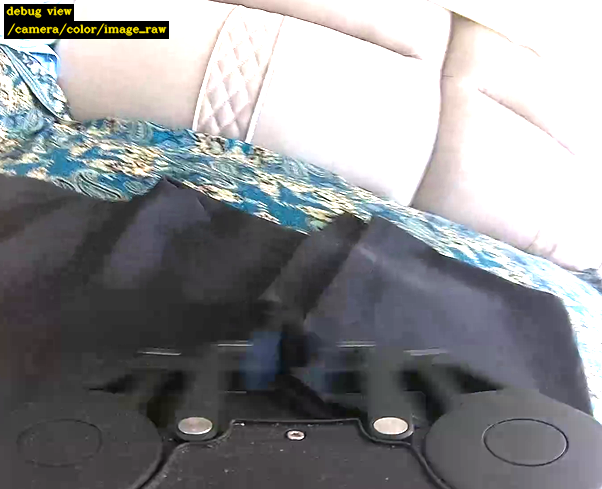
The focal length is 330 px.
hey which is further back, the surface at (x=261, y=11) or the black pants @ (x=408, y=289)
the surface at (x=261, y=11)
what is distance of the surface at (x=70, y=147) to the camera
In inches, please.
about 11.9 inches
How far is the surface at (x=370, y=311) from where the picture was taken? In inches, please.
about 7.1 inches
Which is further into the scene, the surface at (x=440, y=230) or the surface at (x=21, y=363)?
the surface at (x=440, y=230)
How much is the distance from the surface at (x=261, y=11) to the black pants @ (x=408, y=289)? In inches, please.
about 18.0 inches
